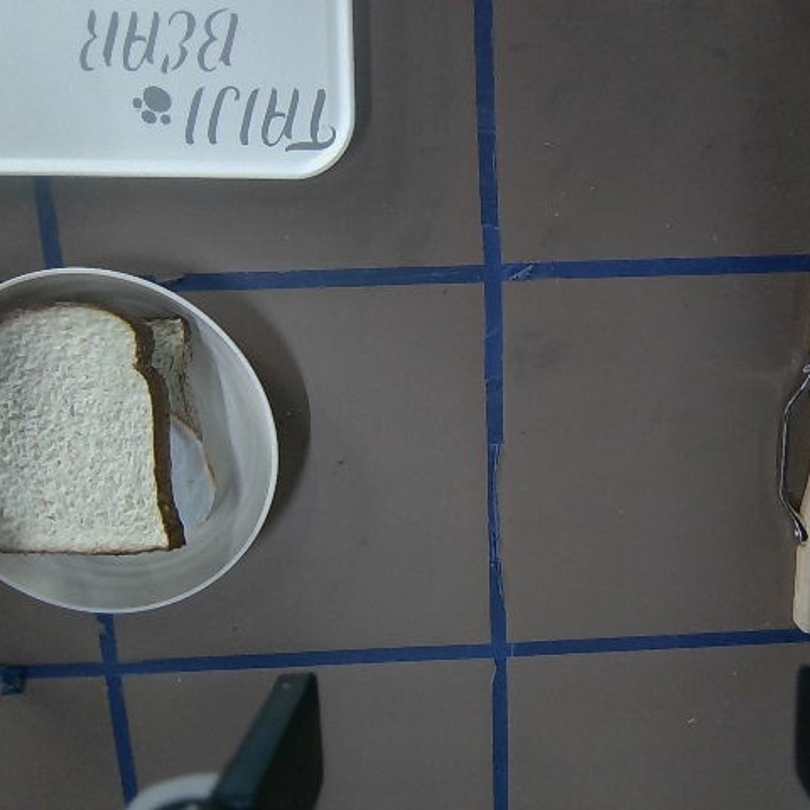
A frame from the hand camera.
To aim the TCP right at the bread at (73, 400), is that up or down in the image?

Up.

Figure out whether the bread at (73, 400) lies left or right of the hand.

Left.

What forward distance along the tool axis separates the fingertips from the bread at (73, 400)? Round it.

27 centimetres.

